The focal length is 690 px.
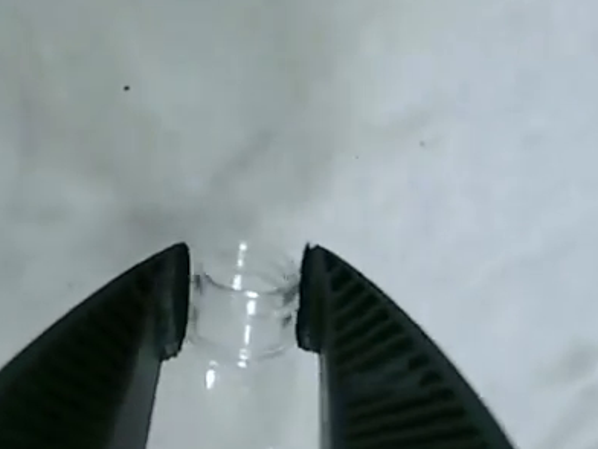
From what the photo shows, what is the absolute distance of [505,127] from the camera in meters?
0.149

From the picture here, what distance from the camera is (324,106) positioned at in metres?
0.143

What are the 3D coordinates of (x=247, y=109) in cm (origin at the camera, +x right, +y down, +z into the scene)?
(-1.1, -2.4, 14.1)

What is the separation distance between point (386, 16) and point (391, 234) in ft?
0.158

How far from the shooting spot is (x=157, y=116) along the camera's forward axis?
140 millimetres

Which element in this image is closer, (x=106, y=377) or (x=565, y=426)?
(x=106, y=377)

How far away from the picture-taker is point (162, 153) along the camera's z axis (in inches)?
5.65

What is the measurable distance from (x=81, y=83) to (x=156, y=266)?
4.1 centimetres

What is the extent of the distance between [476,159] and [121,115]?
0.250 feet

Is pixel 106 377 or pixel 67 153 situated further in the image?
pixel 67 153

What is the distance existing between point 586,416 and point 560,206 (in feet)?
0.198

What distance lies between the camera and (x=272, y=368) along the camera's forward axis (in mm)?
173

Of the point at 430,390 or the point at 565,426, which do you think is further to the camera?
the point at 565,426

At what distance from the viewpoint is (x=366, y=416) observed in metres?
0.096

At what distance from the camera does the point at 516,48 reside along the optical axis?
142 millimetres

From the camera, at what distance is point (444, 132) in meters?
0.148

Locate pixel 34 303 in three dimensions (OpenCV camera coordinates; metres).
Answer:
(-0.061, 0.018, 0.157)
